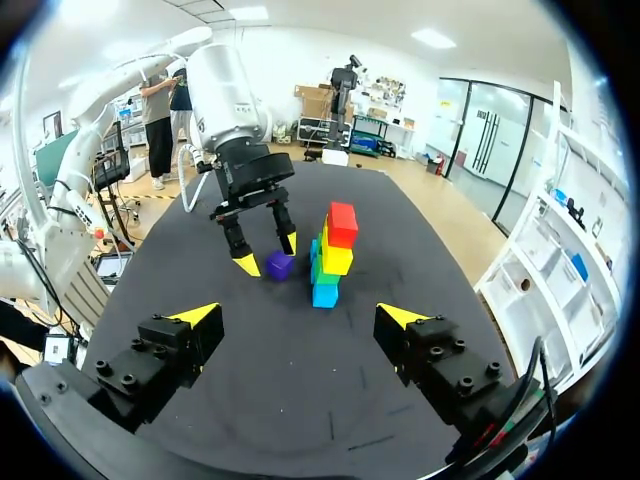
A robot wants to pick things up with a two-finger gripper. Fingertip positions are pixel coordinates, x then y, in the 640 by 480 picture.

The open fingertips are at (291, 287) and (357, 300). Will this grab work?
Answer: No

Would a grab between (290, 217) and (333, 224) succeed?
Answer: No

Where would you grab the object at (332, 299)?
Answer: [[318, 237], [358, 243]]

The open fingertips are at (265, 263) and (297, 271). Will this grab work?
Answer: Yes

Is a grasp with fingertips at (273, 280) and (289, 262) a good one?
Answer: Yes

